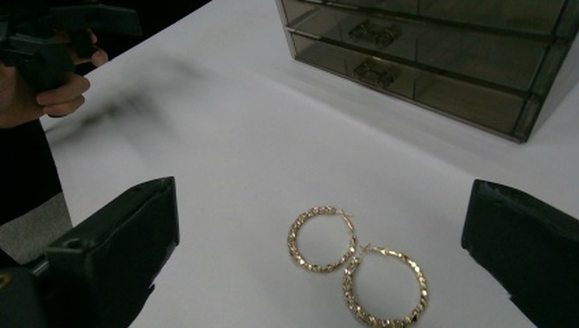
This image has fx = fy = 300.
Query: What's the distance from my viewpoint to the box at 437,55? Reply in plain English.
Result: From the lens, the box at 437,55 is about 19.6 centimeters away.
Query: Which one's nearer, the point at 454,250 or the point at 355,163? Reply in plain English.
Result: Out of the point at 454,250 and the point at 355,163, closest to the camera is the point at 454,250.
Query: Determine whether the point at 193,190 is positioned at a distance of less than 50 centimeters from the camera.
Result: yes
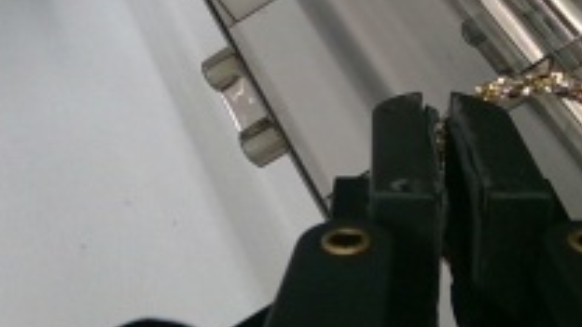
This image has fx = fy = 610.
Query: What's the distance from my viewpoint to the point at 493,202? Reply in plain English.
Result: From the lens, the point at 493,202 is about 7.1 centimeters away.
Query: Determine whether the point at 124,155 is positioned at a distance of less than 10 centimeters from the camera.
Result: no
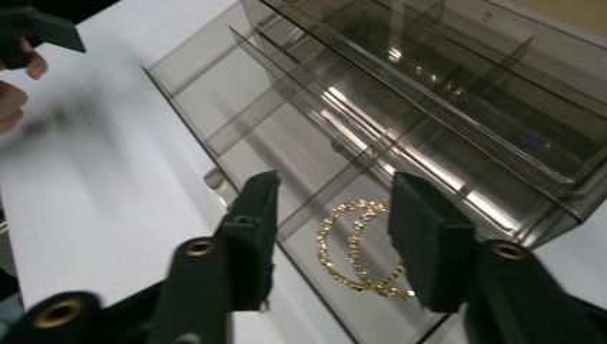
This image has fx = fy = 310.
Query: What's the distance from my viewpoint to the point at 186,263? Reply in plain English.
Result: From the lens, the point at 186,263 is about 6.3 centimeters away.
Query: Determine whether the point at 587,179 is positioned at a distance of less than 8 centimeters from the camera.
Result: no
